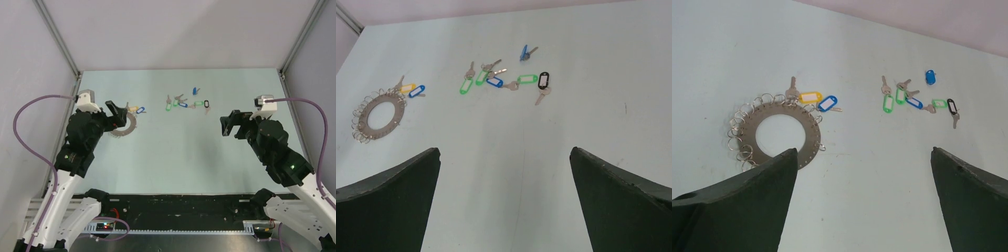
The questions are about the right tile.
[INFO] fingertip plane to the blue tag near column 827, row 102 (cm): 26
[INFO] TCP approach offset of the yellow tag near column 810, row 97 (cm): 26
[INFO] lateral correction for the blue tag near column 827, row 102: left
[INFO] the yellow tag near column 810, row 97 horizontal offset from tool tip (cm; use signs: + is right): -11
